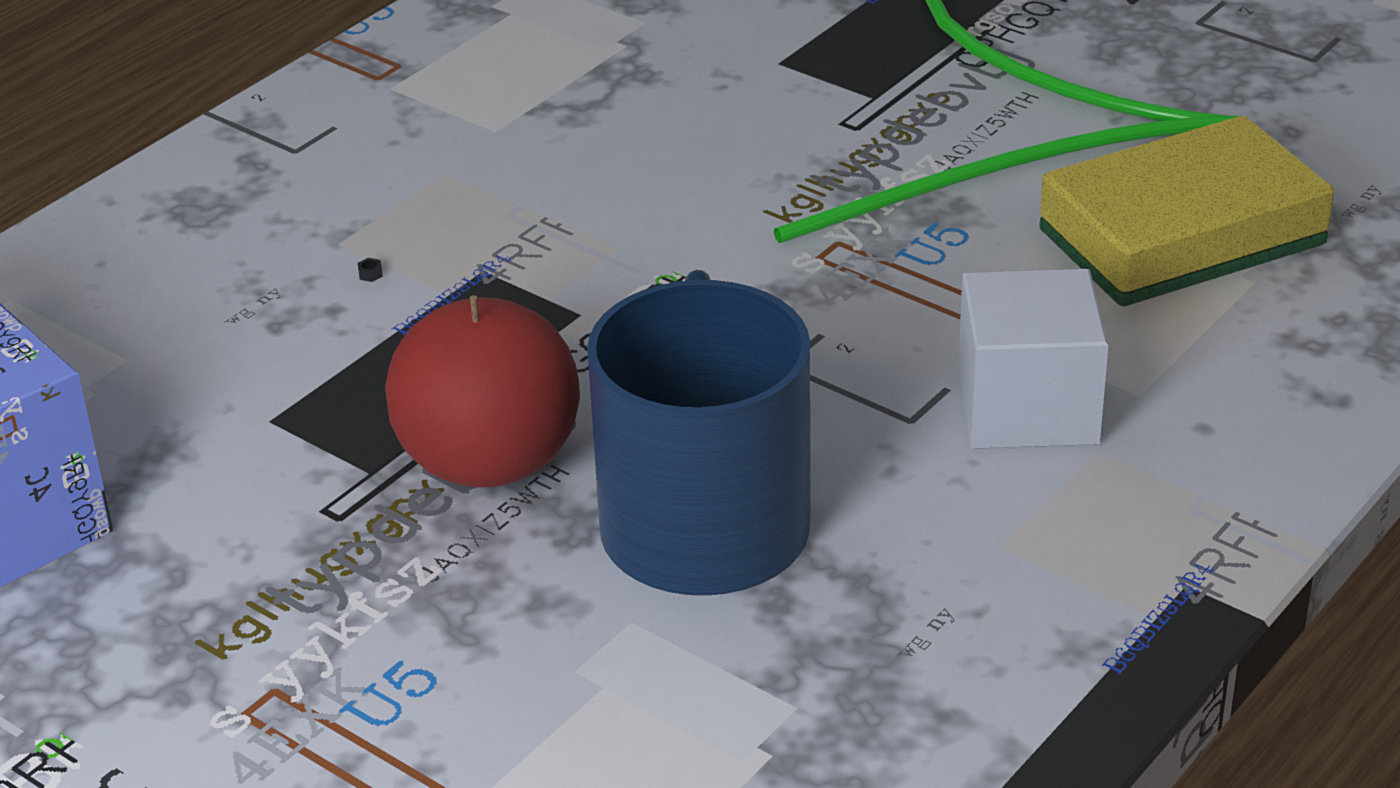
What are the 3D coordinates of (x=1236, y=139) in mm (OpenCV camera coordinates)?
(224, -106, 1067)

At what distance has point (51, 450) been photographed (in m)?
0.893

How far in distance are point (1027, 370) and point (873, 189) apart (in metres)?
0.188

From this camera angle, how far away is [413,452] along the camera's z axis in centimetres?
92.2

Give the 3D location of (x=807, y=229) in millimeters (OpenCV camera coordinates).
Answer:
(45, -69, 1066)

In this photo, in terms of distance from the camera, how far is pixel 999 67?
3.832 ft

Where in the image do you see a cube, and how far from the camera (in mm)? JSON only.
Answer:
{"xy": [1032, 358], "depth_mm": 928}

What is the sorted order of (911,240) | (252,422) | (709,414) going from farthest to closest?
(911,240), (252,422), (709,414)

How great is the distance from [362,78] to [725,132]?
0.577 feet

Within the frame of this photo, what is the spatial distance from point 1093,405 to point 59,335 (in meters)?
0.412

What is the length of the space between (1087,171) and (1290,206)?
8.3cm

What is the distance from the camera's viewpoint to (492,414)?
0.903 metres

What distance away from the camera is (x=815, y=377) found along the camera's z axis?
39.04 inches

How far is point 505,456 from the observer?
2.989ft

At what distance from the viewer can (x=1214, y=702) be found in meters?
0.858

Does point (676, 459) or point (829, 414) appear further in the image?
point (829, 414)

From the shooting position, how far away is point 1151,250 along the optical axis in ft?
3.314

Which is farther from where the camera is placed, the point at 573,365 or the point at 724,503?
the point at 573,365

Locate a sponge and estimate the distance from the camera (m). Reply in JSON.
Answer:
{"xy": [1185, 209], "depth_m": 1.026}
